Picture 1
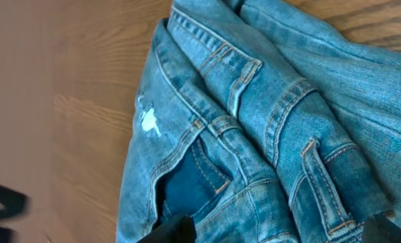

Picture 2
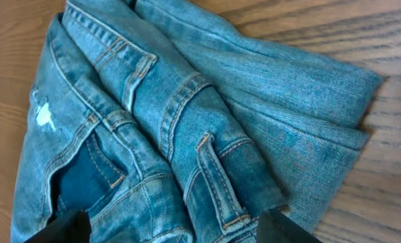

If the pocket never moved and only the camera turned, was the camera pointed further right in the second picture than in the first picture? Yes.
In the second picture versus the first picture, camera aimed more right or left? Right.
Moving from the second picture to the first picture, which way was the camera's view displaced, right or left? Left.
